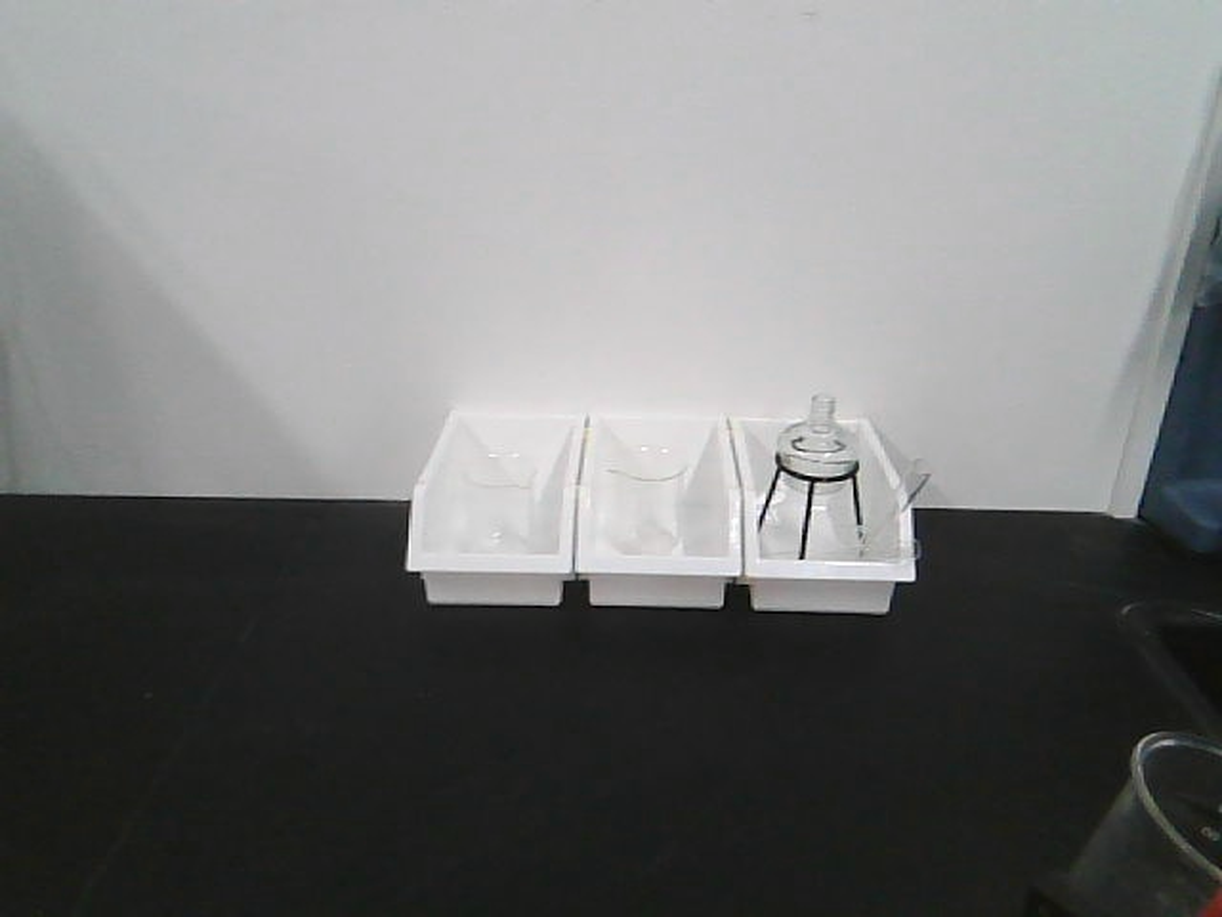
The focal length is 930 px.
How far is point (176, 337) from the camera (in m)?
1.049
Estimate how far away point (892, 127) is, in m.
0.932
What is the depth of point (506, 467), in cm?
107.1
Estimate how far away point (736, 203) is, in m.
0.960
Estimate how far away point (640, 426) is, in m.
1.057
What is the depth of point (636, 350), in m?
1.032
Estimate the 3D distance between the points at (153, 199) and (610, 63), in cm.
49.8
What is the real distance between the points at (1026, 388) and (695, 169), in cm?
44.0
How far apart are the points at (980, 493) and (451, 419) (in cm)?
62.0
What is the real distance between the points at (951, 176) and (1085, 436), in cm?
34.0
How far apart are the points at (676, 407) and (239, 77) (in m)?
0.559
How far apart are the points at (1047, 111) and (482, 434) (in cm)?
66.9
